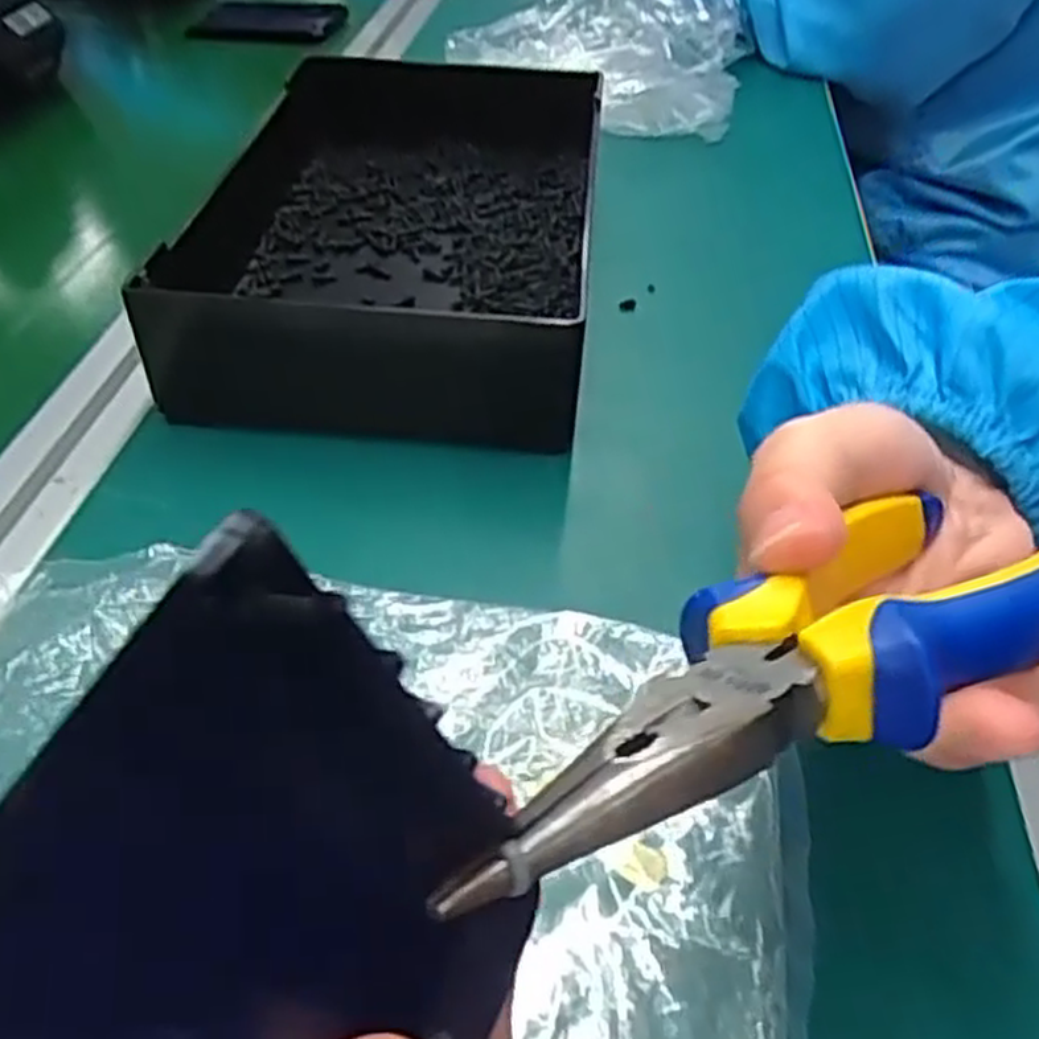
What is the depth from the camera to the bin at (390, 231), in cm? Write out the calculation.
Opposite edges: (122, 290), (586, 290)
Physical span across the line of sight ≈ 21.3 cm
Span in pixels = 586 - 122 = 464 px
Focal length ≈ 980 px
Depth = focal length × physical span / span in pixels = 980 × 21.3 / 464 = 45.0 cm
